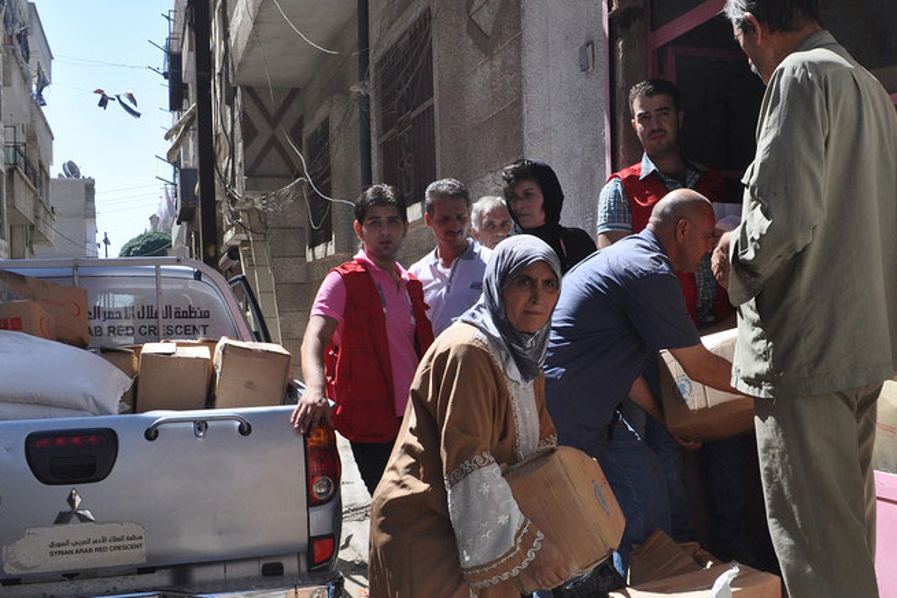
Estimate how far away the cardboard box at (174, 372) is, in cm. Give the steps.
Edge pixels: (136, 376), (213, 375)
Real size ≈ 31.0 cm
Size in the image = √((213 - 136)² + (376 - 375)²) = 77 px
Focal length ≈ 1040 px
Depth = focal length · real size / size in the image = 1040 · 31.0 / 77 = 418.7 cm
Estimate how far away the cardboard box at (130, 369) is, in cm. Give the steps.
Edge pixels: (120, 348), (119, 413)
Real size ≈ 28.4 cm
Size in the image = √((120 - 119)² + (413 - 348)²) = 65 px
Depth = focal length · real size / size in the image = 1040 · 28.4 / 65 = 454.4 cm
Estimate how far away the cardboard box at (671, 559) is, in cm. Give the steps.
Edge pixels: (628, 579), (714, 559)
Real size ≈ 30.3 cm
Size in the image = √((714 - 628)² + (579 - 559)²) = 88 px
Depth = focal length · real size / size in the image = 1040 · 30.3 / 88 = 358.1 cm
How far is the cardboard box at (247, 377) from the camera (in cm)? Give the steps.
Edge pixels: (214, 370), (291, 370)
Real size ≈ 30.6 cm
Size in the image = 291 - 214 = 77 px
Depth = focal length · real size / size in the image = 1040 · 30.6 / 77 = 413.3 cm
